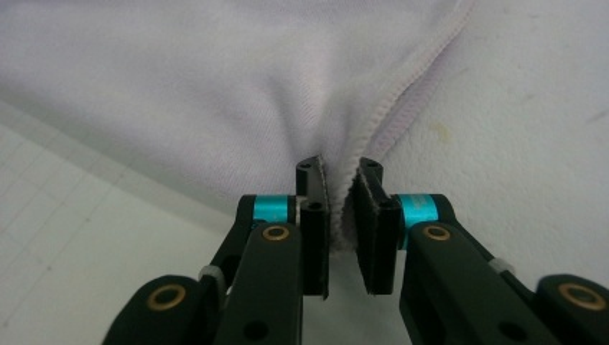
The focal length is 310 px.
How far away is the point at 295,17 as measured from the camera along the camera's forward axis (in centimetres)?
16.5

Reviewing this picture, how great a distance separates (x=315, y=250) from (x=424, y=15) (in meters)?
0.125

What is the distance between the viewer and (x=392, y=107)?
0.353 feet

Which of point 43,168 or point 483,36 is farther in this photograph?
point 43,168

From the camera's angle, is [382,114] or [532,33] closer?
[382,114]

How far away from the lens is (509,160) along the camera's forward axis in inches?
4.44

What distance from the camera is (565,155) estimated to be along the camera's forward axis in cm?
11.0

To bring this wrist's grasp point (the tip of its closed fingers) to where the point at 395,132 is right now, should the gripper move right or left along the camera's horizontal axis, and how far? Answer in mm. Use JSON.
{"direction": "right", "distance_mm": 24}

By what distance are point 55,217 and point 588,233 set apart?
0.210 meters

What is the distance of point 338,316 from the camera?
3.97 inches

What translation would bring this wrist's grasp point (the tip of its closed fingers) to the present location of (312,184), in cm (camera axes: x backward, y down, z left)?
(2.6, -0.3, 0.7)

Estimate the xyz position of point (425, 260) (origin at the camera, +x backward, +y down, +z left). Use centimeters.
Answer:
(-6.2, 1.8, -2.4)

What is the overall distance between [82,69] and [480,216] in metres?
0.216

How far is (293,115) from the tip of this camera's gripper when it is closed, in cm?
3.2

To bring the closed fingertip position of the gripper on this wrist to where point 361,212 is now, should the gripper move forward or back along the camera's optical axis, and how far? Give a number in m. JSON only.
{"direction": "back", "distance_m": 0.027}

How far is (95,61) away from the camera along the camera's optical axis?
18.0 cm

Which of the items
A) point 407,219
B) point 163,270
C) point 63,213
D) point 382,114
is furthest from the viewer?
point 63,213

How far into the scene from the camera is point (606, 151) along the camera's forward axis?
10.8cm

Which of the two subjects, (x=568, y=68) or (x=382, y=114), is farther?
(x=568, y=68)

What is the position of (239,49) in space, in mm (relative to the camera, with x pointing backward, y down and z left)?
(-157, -62, 33)

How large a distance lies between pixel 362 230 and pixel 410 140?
5.3 centimetres

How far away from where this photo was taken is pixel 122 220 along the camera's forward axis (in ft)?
0.445

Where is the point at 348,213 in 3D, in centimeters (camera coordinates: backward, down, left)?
(-9.3, 1.2, -1.3)

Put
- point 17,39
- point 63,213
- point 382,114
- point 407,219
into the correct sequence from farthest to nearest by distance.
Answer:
point 17,39 → point 63,213 → point 382,114 → point 407,219

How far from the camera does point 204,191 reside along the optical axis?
12.3 cm

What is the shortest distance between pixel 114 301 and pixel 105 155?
0.073 meters

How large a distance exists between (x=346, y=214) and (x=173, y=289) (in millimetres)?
52
